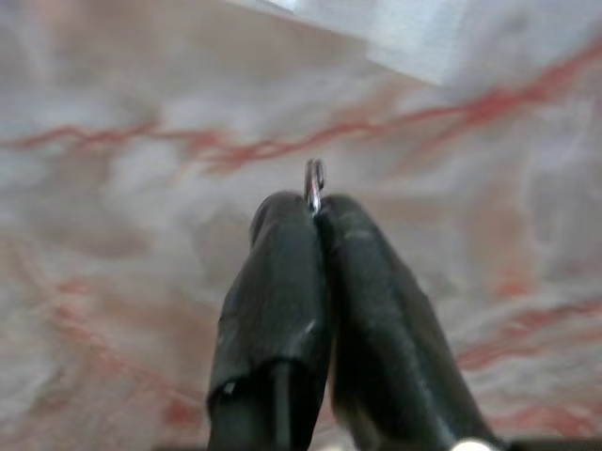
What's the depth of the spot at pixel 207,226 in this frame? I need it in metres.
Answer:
~0.208 m.
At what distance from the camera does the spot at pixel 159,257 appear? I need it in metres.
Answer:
~0.221 m.
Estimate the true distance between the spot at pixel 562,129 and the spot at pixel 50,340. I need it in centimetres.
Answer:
~33.4 cm.
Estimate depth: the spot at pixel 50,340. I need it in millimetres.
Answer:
~263 mm.
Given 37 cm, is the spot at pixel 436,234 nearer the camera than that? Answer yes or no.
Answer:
Yes.
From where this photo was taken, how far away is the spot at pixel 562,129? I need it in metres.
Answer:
~0.173 m.
